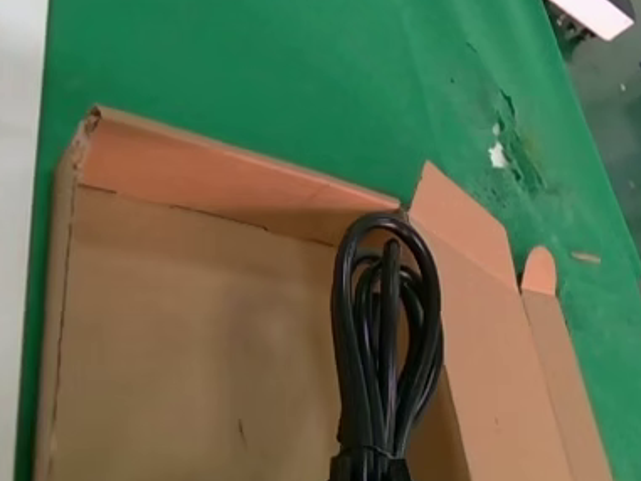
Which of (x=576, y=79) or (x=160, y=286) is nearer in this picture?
(x=160, y=286)

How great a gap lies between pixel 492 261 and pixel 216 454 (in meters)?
0.26

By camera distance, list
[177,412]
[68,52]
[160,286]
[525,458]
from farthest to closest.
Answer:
[525,458] → [68,52] → [160,286] → [177,412]

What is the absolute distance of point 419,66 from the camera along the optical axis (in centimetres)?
57.0

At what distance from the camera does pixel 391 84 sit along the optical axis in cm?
52.5

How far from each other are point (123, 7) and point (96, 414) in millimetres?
232

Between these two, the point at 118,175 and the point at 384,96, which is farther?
the point at 384,96

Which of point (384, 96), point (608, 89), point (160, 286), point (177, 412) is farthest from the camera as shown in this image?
point (608, 89)

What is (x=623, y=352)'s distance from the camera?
562 millimetres

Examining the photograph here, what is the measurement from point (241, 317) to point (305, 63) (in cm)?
21.2

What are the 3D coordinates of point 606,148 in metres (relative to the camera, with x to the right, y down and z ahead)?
(1.212, -0.389, 2.758)

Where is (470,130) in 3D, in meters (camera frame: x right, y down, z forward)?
(0.131, -0.096, 0.573)

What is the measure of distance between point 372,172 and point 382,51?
5.46 inches

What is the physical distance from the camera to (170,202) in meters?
0.33

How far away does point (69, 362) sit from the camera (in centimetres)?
26.7

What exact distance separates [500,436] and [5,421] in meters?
0.25

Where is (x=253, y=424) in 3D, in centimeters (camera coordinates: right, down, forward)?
(-3.1, 8.6, 31.1)

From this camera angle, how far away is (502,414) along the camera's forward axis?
1.232 ft

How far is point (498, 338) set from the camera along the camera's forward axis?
422 millimetres

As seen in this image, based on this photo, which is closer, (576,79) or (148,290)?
(148,290)

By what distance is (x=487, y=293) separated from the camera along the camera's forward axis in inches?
17.23

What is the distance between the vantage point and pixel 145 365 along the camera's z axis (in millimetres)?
288

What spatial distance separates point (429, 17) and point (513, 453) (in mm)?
422
